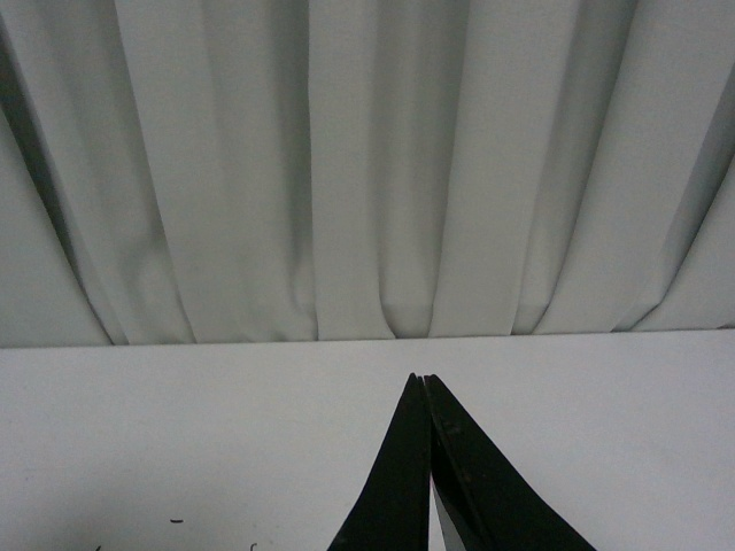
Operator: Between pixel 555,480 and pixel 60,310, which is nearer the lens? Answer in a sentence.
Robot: Pixel 555,480 is closest.
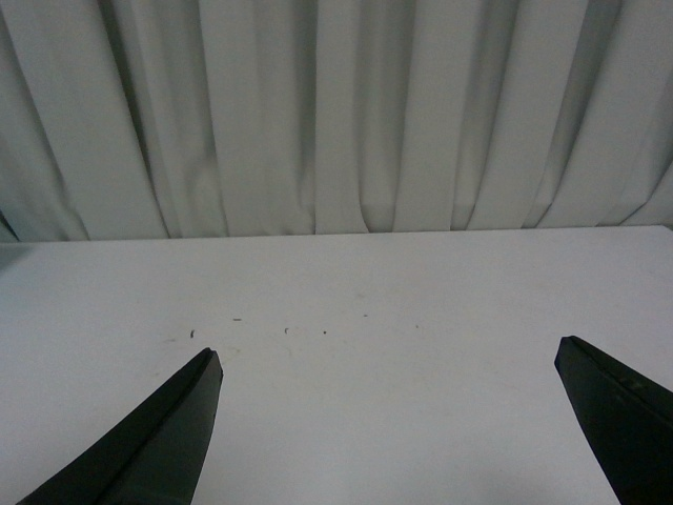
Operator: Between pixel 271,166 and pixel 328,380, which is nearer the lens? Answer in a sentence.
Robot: Pixel 328,380 is closest.
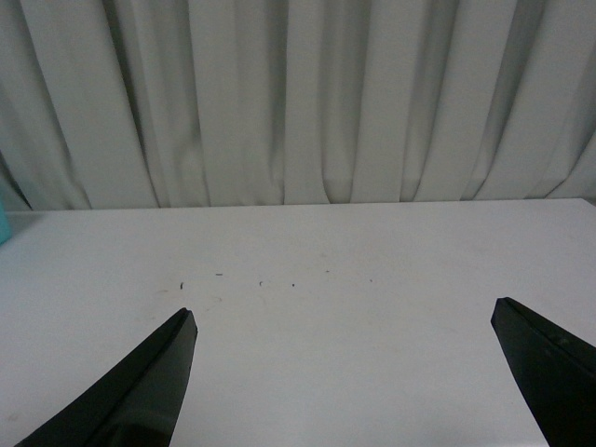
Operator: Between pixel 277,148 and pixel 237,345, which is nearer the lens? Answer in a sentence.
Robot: Pixel 237,345 is closest.
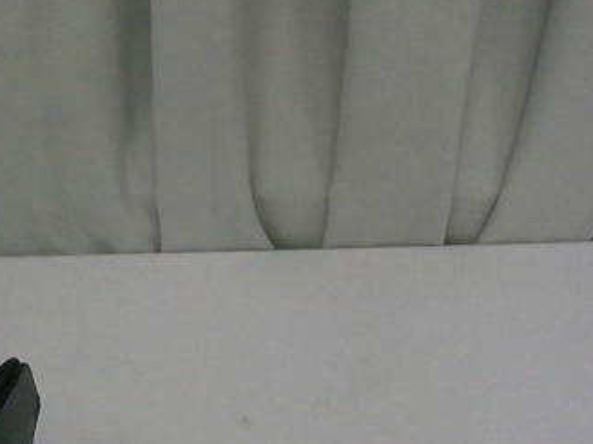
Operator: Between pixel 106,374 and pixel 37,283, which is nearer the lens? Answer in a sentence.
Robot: Pixel 106,374 is closest.
